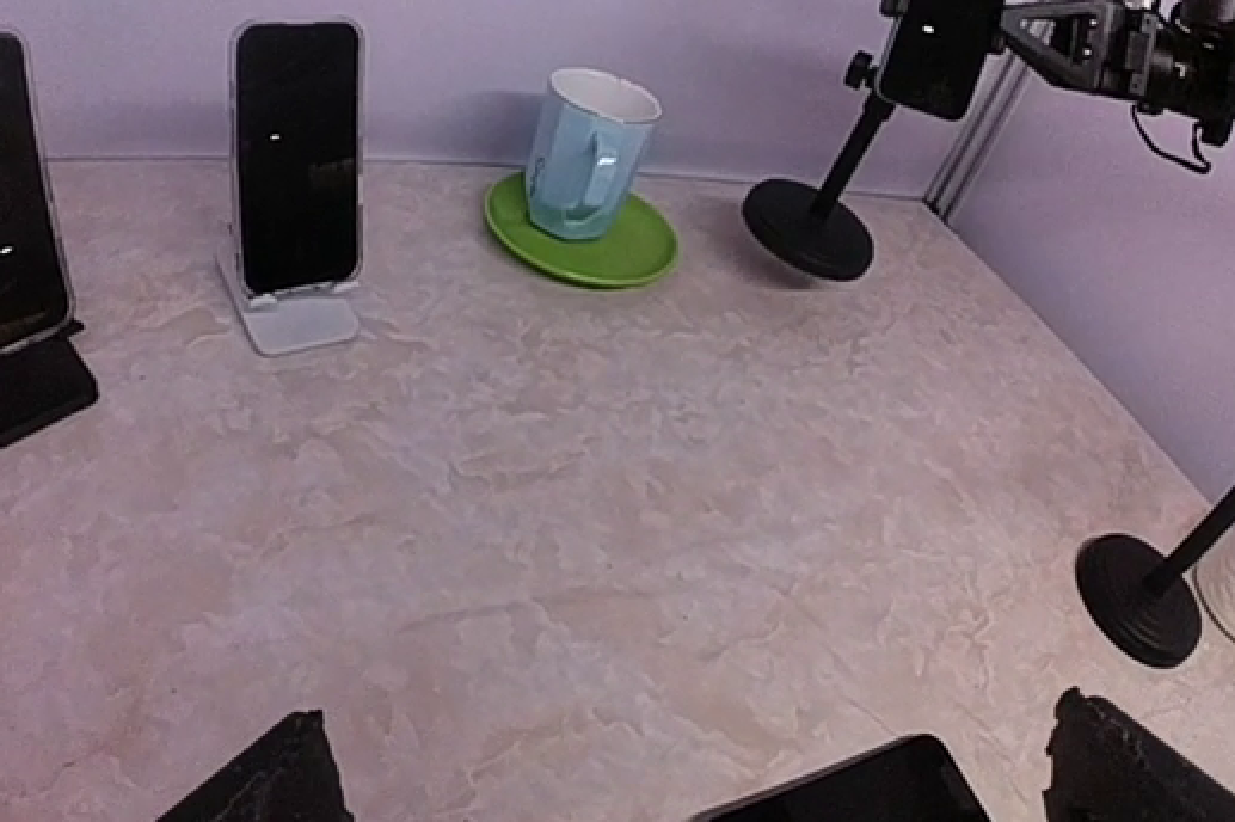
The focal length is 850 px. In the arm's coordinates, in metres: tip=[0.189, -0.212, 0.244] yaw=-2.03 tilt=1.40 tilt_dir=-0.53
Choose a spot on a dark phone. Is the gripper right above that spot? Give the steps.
Dark phone: pixel (292, 70)
Going straight down, the gripper lands: below the picture
Gap right in the picture ~ -0.183 m
Gap up in the picture ~ 0.357 m
Picture right, in the arm's axes = (cos(yaw), sin(yaw)) = (cos(-2.03), sin(-2.03)) = (-0.443, -0.896)
Picture up, in the arm's axes = (-sin(yaw), cos(yaw)) = (0.896, -0.443)
Move = gap right * picture right + gap up * picture up = -0.183 * (-0.443, -0.896) + 0.357 * (0.896, -0.443) = (0.401, 0.006) m
New position = tip + move = (0.189, -0.212) + (0.401, 0.006) = (0.590, -0.206) m
Length of the move = sqrt(0.401**2 + 0.006**2) = 0.401 m
Lined up (within 0.02 m)? 0.401 >= 0.02, so no
